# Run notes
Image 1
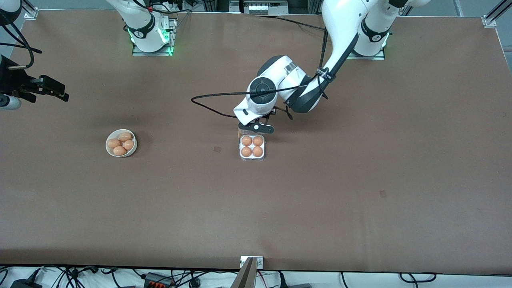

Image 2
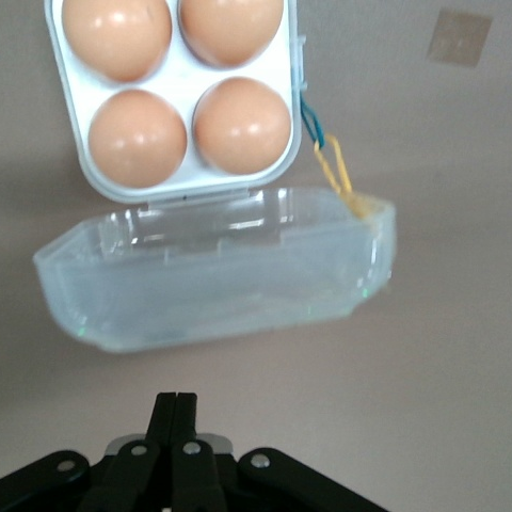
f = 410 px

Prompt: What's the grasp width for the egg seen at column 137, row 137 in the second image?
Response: approximately 41 mm

